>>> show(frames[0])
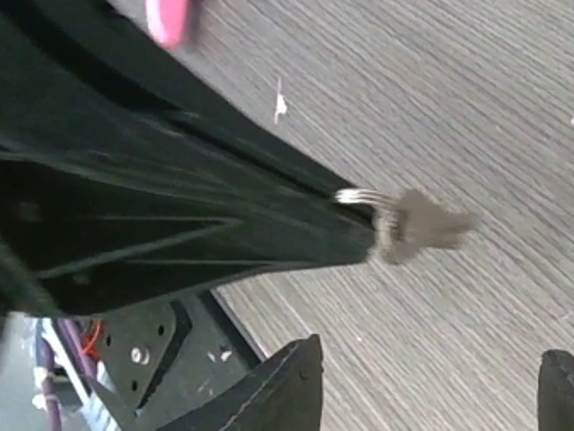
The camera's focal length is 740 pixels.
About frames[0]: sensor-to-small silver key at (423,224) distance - 19.8 cm
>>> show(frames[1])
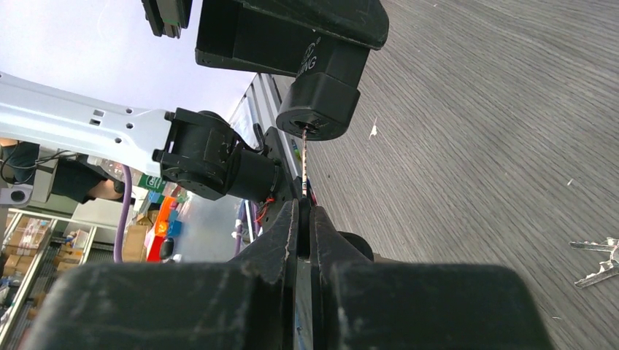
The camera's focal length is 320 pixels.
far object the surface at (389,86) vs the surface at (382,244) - the surface at (389,86)
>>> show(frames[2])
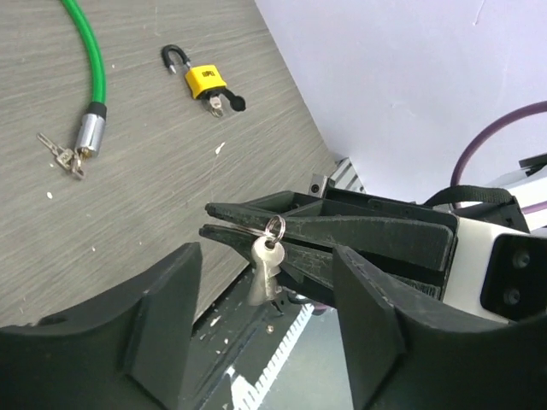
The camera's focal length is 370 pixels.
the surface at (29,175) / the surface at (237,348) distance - 29.2 cm
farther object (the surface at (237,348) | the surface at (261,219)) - the surface at (237,348)
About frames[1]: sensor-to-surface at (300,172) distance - 40.3 cm
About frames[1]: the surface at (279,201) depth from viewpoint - 39.5 cm
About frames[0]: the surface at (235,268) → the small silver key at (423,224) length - 5.1 cm
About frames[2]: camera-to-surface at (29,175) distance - 32.3 cm
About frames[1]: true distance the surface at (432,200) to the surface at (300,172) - 20.1 cm
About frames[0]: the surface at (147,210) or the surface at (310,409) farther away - the surface at (147,210)
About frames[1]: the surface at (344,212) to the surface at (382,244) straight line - 5.9 cm
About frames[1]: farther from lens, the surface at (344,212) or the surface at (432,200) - the surface at (344,212)
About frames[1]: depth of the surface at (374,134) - 30.5 cm
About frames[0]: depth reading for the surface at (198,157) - 16.6 cm
